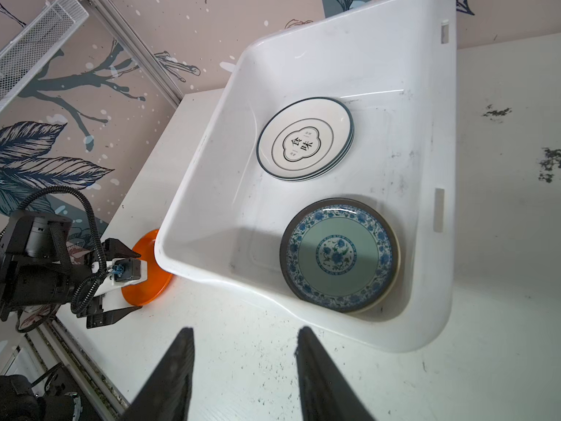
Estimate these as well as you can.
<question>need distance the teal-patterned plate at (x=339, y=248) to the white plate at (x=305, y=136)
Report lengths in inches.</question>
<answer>Approx. 9 inches.</answer>
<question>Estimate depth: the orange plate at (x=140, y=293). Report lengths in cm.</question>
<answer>Approx. 48 centimetres.</answer>
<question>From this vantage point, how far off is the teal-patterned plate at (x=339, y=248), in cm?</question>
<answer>Approx. 35 centimetres.</answer>
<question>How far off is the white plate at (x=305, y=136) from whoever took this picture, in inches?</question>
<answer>Approx. 19 inches.</answer>
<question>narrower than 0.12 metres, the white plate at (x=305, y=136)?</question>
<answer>No.</answer>
